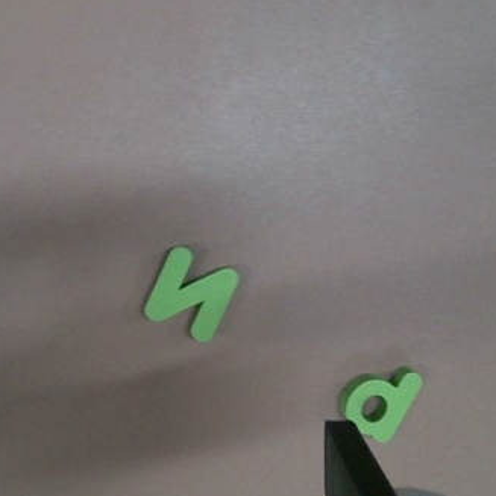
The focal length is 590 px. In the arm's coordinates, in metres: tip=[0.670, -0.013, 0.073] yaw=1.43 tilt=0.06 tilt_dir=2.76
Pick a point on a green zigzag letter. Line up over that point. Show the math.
Green zigzag letter: pixel (210, 291)
Going straight down, the gripper lands at: (160, 351)
Gap right in the picture ≈ 0.020 m
Gap up in the picture ≈ 0.026 m
Picture right, in the arm's axes = (cos(yaw), sin(yaw)) = (cos(1.43), sin(1.43)) = (0.140, 0.990)
Picture up, in the arm's axes = (-sin(yaw), cos(yaw)) = (-0.990, 0.140)
Move = gap right × picture right + gap up × picture up = 0.020 × (0.140, 0.990) + 0.026 × (-0.990, 0.140) = (-0.023, 0.023) m
New position = tip + move = (0.670, -0.013) + (-0.023, 0.023) = (0.647, 0.010) m
Length of the move = √((-0.023)² + 0.023²) = 0.033 m
Lined up before the move (within 0.02 m)? 0.033 ≥ 0.02, so no
